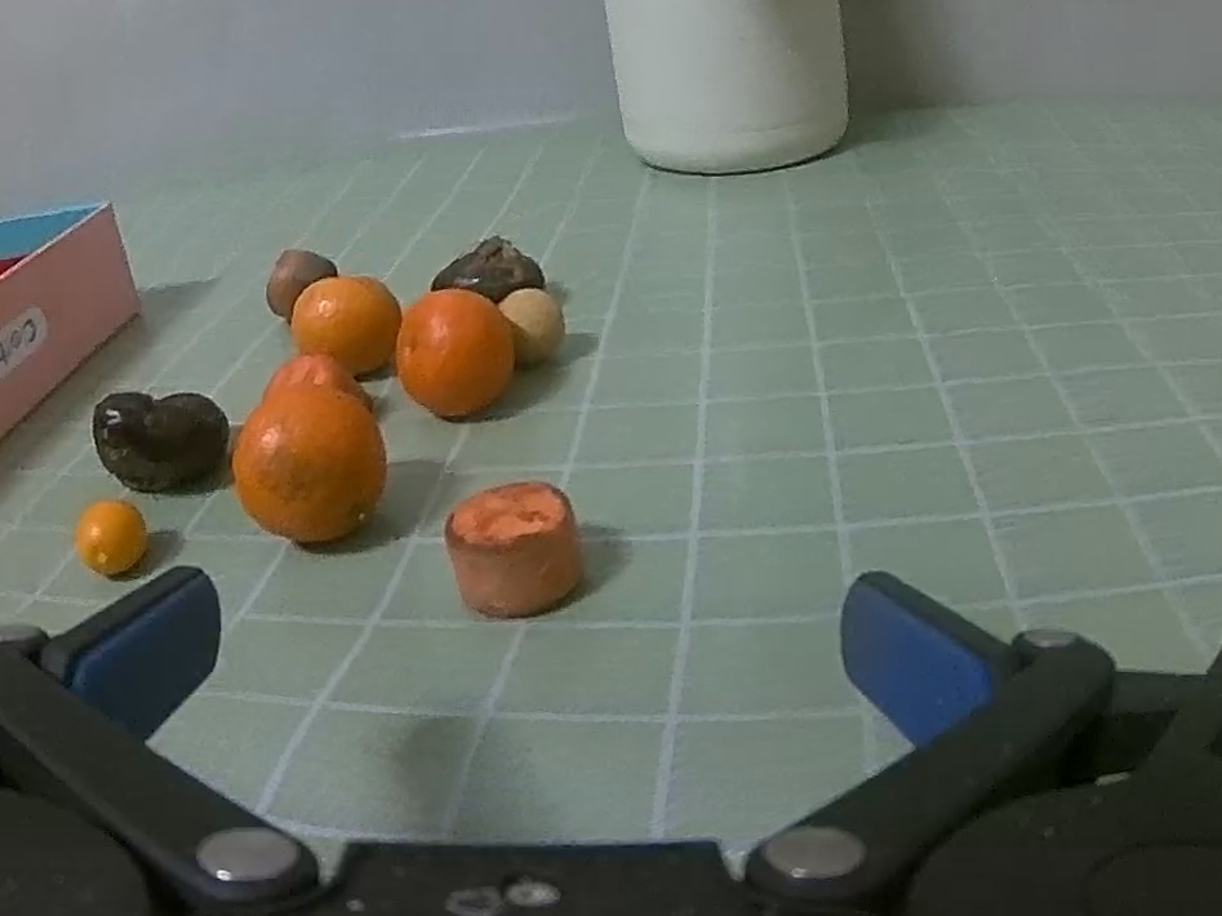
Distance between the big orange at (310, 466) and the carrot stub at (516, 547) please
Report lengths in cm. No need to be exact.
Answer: around 6 centimetres
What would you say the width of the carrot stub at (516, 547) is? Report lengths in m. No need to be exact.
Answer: around 0.03 metres
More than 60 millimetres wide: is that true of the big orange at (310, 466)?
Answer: no
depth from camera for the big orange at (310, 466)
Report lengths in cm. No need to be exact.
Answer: around 23 centimetres
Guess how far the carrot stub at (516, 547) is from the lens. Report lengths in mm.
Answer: around 205 millimetres
